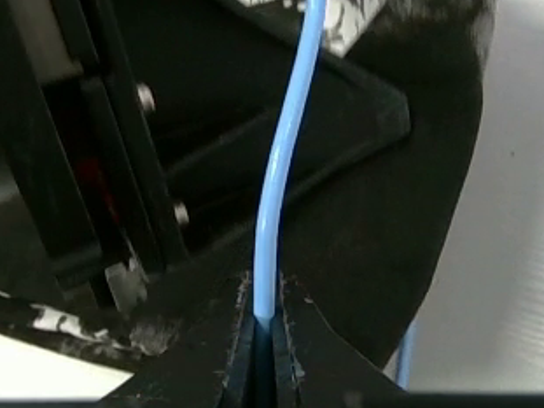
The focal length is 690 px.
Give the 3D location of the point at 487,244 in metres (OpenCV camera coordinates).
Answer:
(0.095, 0.018, 0.307)

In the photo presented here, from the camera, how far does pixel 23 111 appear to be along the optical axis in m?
0.121

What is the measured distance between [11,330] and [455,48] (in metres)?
0.321

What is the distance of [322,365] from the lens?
0.301 ft

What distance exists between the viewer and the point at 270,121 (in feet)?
0.542

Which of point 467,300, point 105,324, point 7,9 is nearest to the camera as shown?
point 7,9

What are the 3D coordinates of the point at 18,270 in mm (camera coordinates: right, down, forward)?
(-146, 38, 395)

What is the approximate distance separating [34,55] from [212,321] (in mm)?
58

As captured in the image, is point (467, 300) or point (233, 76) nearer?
point (233, 76)

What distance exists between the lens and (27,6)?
121 millimetres

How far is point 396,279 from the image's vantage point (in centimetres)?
20.2

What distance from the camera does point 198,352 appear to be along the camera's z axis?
0.317 ft

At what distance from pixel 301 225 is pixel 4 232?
25.8 centimetres

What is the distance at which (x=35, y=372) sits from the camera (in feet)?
1.289

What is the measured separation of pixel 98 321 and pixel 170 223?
252 millimetres

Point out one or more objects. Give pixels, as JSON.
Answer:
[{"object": "hanger wire", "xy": [287, 123]}]

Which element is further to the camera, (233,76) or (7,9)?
(233,76)

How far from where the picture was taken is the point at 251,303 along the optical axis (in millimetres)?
121
